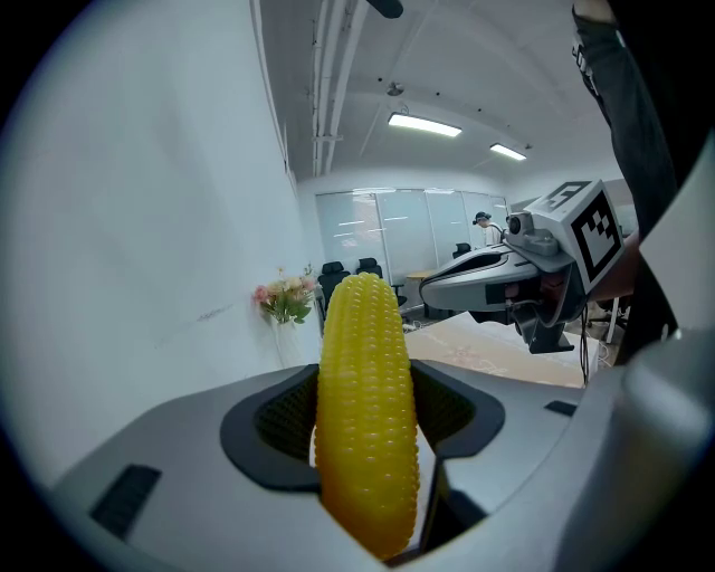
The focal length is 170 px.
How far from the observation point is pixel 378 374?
0.087 meters

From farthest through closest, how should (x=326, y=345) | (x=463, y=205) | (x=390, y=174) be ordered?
1. (x=463, y=205)
2. (x=390, y=174)
3. (x=326, y=345)

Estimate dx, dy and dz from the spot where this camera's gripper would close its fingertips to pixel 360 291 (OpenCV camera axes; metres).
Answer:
(-0.007, -0.048, 0.008)

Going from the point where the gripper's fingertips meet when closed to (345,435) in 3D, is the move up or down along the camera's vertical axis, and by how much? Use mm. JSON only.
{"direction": "down", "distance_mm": 24}

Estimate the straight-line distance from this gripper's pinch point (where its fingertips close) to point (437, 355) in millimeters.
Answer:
509

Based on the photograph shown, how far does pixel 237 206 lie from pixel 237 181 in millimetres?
94

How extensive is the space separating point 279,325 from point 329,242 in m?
2.466

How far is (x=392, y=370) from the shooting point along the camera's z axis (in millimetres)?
91

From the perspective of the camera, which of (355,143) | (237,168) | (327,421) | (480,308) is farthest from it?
(355,143)

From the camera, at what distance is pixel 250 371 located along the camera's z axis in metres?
0.283

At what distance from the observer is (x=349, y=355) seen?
95mm

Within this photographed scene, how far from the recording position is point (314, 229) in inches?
104.16

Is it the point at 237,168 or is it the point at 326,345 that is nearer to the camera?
the point at 326,345

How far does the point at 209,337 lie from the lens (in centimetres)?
19.4

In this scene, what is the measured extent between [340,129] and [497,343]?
3.330 metres

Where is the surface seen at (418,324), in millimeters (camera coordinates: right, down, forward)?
(933, 641, 2533)

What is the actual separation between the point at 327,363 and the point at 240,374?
0.268m

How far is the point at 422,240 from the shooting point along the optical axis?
315.9cm

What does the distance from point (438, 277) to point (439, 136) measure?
4313 millimetres

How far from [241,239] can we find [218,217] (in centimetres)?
12.2

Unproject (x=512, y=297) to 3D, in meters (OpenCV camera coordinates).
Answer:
(0.131, 0.012, 0.114)

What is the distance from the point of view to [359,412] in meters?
0.074

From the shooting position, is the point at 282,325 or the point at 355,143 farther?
the point at 355,143

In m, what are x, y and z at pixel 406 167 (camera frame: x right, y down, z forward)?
(0.956, -2.395, 2.965)

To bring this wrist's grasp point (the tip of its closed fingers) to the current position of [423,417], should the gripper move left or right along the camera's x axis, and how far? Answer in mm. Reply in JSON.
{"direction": "right", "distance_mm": 31}

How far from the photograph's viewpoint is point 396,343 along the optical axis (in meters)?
0.101

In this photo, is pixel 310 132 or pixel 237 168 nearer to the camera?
pixel 237 168
